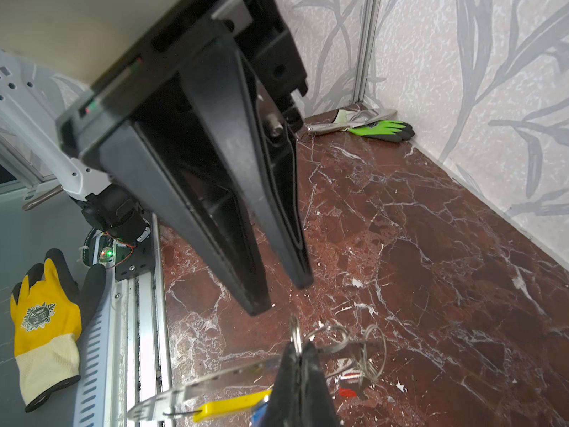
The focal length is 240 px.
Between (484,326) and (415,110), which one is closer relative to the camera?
(484,326)

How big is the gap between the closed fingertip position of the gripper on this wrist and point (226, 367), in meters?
0.344

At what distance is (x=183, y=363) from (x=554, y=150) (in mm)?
742

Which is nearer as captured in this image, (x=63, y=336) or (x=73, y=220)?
(x=63, y=336)

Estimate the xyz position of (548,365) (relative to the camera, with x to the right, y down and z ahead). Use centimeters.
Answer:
(39.8, 21.3, 33.8)

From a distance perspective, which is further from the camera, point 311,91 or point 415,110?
point 311,91

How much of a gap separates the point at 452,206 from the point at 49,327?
798mm

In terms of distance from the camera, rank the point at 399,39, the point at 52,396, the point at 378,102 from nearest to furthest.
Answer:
the point at 52,396, the point at 399,39, the point at 378,102

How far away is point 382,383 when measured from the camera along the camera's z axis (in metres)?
0.345

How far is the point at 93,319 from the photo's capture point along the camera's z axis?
1.440 ft

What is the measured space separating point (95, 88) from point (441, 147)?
2.472 feet

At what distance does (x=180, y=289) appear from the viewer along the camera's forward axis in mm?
464

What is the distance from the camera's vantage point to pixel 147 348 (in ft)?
1.323

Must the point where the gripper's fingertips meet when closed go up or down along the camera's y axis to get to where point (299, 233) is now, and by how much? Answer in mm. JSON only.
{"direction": "up", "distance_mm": 43}

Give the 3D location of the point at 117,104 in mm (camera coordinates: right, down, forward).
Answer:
(-60, -37, 90)

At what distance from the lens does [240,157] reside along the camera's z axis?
0.081 meters

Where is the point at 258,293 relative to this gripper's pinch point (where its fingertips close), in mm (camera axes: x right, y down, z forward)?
(-14, -22, 1)

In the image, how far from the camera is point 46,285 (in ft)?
1.434

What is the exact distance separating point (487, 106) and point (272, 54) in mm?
620

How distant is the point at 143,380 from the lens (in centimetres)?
37.6

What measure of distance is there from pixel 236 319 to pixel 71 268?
0.364 m

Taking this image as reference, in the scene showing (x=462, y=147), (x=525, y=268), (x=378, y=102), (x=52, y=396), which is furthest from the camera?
(x=378, y=102)

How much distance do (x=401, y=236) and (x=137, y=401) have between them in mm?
526

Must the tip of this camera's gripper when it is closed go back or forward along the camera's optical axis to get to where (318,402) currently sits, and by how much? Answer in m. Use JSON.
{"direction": "back", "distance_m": 0.031}

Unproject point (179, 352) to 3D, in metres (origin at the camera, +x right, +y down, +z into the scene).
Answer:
(-0.168, 0.210, 0.396)

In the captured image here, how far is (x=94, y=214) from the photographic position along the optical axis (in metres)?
0.420

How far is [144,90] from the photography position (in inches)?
3.43
